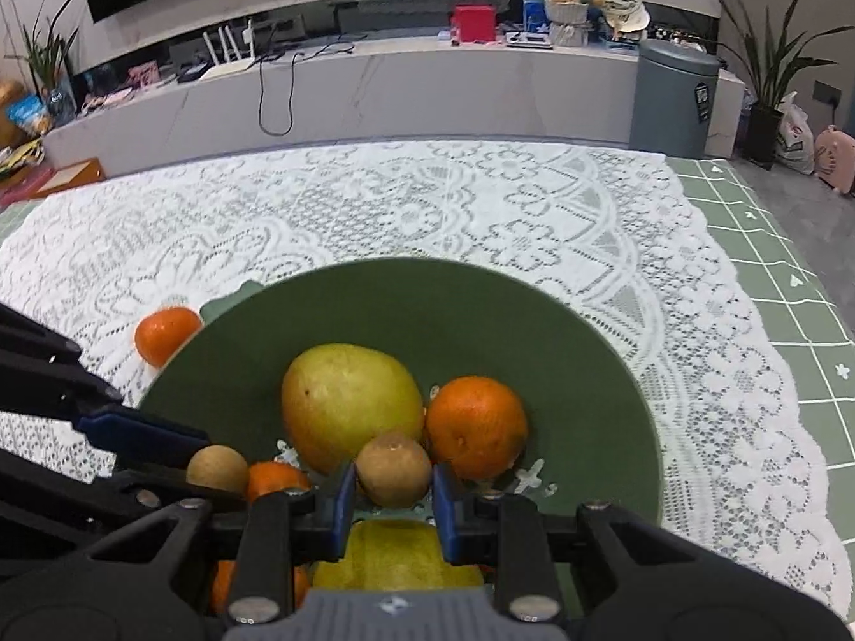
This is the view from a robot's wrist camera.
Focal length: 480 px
The distance from the camera to the orange at (474, 423) is 202 millimeters.
In terms of distance to the camera, between the round brown fruit at (394, 466) and the green bowl the larger belongs to the green bowl.
To grasp the round brown fruit at (394, 466), the gripper must open about 22 millimeters.
